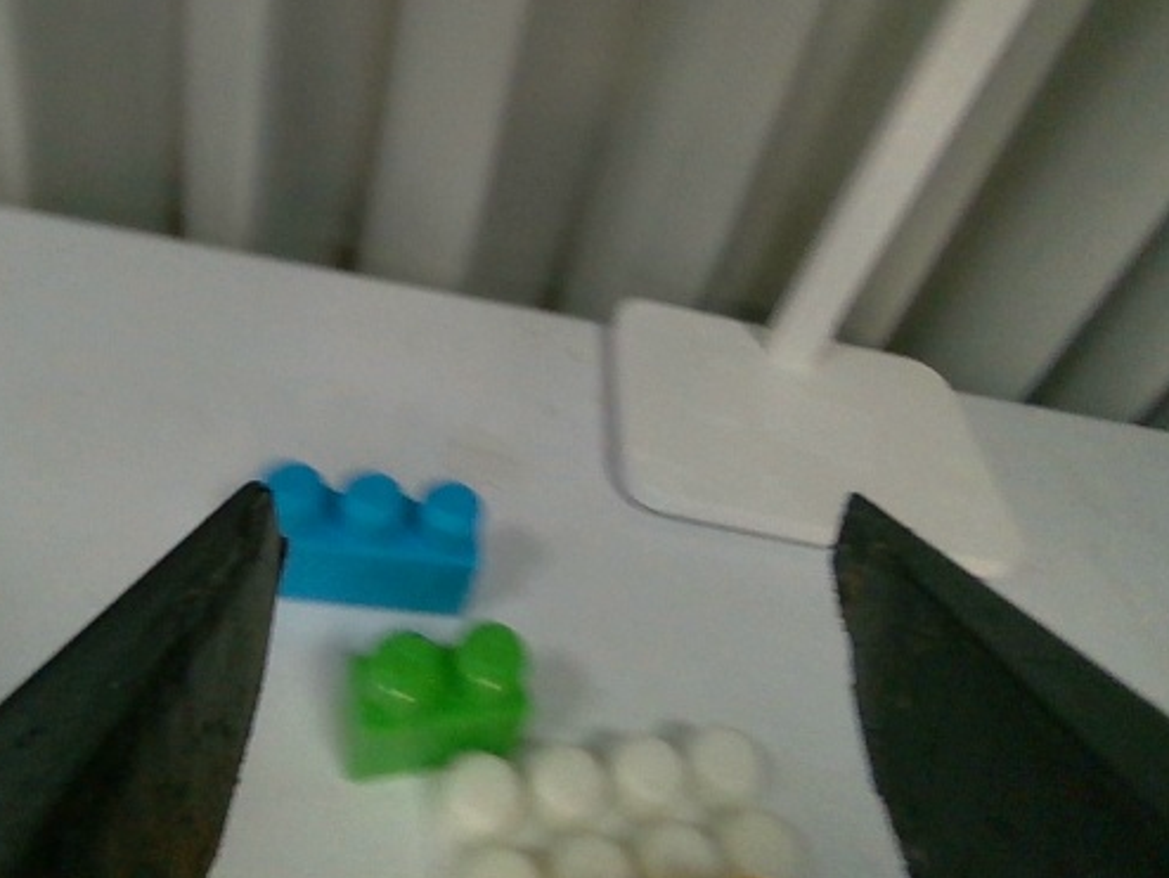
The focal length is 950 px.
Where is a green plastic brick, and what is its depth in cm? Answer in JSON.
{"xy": [429, 701], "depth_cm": 32.2}
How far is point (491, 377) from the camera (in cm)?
57.2
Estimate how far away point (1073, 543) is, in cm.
55.0
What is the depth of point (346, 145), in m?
0.61
